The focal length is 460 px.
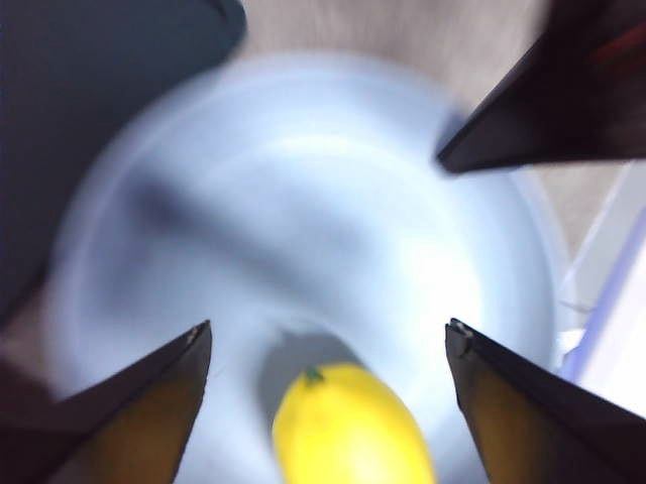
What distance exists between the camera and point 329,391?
0.671 feet

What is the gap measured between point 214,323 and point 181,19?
0.677 ft

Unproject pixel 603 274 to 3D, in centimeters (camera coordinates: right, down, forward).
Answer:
(18.9, 2.2, 32.0)

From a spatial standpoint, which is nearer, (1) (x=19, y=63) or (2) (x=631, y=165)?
(1) (x=19, y=63)

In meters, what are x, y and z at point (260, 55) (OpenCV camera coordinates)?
(-0.048, -0.129, 0.317)

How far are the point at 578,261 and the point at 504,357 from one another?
10.56 inches

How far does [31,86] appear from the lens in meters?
0.290

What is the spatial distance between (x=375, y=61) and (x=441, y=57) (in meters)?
0.050

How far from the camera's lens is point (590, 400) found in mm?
67

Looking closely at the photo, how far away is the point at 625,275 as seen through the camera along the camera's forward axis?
1.059ft

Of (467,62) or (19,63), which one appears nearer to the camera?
(19,63)

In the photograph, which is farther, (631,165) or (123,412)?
(631,165)

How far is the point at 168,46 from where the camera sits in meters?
0.307

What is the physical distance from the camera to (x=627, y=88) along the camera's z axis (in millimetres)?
132

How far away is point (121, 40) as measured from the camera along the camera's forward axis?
11.94 inches

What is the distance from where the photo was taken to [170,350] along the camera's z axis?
9.2 cm

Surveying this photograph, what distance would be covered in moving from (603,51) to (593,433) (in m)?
0.116

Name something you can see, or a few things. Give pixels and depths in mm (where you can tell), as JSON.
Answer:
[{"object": "plate", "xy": [333, 202]}, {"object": "tray", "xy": [102, 101], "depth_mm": 294}]
